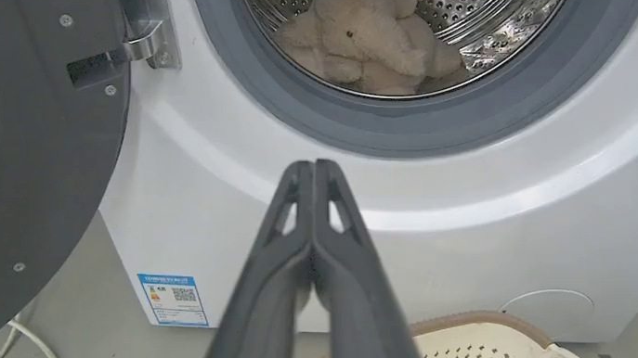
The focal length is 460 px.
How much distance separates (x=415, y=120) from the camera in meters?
0.433

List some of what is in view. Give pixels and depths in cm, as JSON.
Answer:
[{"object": "plush laundry", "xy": [369, 33], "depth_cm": 54.9}]

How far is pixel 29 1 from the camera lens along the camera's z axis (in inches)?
10.26

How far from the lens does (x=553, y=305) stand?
53.3 centimetres

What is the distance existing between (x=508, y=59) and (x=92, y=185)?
0.385m

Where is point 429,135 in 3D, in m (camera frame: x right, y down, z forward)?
(0.098, -0.039, 0.410)

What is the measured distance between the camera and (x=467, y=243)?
46.8cm

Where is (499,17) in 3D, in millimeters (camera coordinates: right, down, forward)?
(277, -252, 683)

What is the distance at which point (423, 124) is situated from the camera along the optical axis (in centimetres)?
42.2

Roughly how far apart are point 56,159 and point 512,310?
498 millimetres

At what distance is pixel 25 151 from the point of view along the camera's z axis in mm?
304

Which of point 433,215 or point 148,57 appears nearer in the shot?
point 148,57

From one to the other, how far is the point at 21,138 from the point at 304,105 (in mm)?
213

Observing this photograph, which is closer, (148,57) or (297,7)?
(148,57)

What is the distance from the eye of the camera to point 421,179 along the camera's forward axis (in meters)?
0.442

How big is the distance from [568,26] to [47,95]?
40.1 cm

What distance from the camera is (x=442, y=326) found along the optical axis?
476 mm
